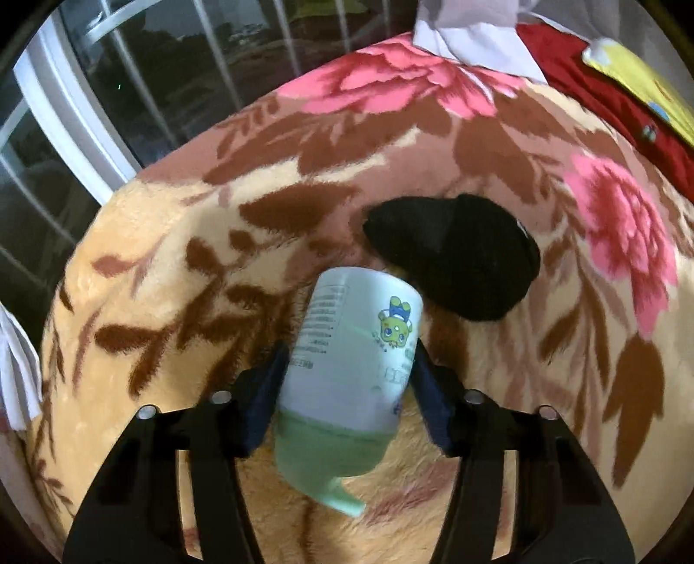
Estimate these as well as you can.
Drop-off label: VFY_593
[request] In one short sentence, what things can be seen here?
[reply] There is a white bottle with a green top, a black rounded object, a flowered blanket, some red, yellow and white fabric, a barred window and a black gripper.
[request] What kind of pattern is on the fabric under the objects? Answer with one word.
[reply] Floral
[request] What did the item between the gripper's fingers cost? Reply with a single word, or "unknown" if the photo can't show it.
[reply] Unknown
[request] What is the distance between the camera and the pale bottle near (351,343) in centimetres?
[reply] 8.5 cm
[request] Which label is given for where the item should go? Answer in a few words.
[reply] The label is VFY_593.
